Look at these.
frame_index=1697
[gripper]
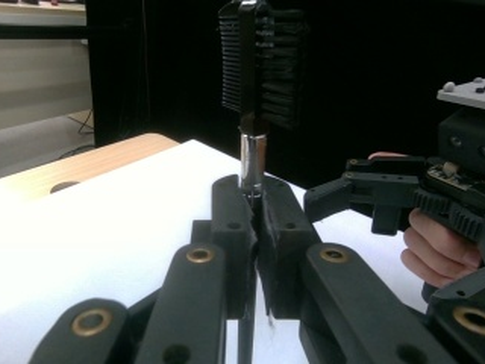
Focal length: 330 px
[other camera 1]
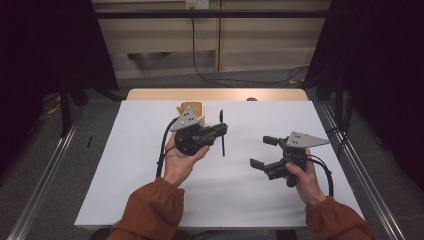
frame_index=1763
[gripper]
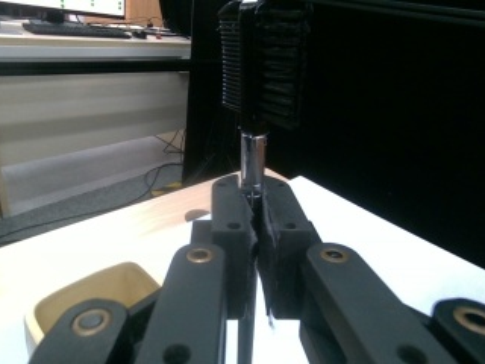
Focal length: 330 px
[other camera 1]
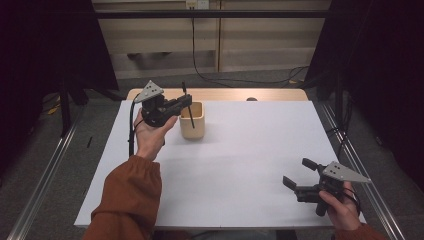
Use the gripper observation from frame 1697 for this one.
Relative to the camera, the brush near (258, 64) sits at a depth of 8.0 cm.
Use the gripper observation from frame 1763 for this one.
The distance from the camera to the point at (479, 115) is 86.5 cm.
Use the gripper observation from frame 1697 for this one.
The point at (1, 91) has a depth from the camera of 127.5 cm.
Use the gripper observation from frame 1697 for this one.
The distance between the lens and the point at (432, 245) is 22.3 cm.
